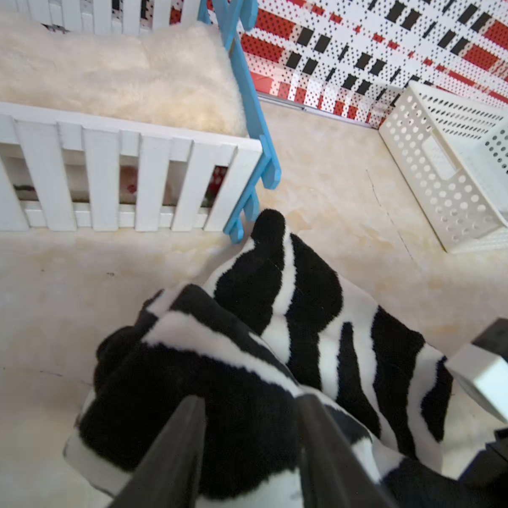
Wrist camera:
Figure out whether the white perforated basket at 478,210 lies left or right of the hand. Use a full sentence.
Relative to my fingers, the white perforated basket at 478,210 is on my right.

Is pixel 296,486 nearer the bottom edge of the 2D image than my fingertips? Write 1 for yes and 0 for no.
1.

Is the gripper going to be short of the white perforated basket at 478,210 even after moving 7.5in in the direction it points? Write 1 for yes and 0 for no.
1

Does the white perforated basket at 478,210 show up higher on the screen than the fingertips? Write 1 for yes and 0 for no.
1.

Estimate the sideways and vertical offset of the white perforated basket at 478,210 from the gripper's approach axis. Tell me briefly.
Move the gripper 11.8in to the right and 1.3in down.

